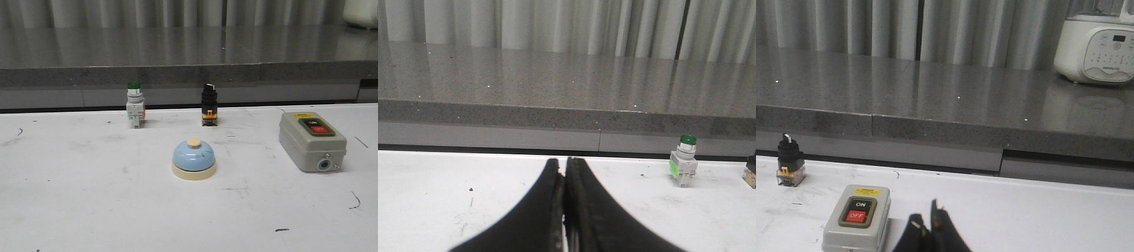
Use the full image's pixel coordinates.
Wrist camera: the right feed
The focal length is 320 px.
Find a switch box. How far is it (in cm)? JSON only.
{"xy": [856, 228], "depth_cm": 32.5}
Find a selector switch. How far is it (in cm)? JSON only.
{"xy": [790, 161], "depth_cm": 46.6}
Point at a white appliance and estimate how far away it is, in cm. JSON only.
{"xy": [1098, 45], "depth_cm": 79.8}
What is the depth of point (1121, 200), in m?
0.514
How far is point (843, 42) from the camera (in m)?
1.122
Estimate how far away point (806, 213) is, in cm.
42.3
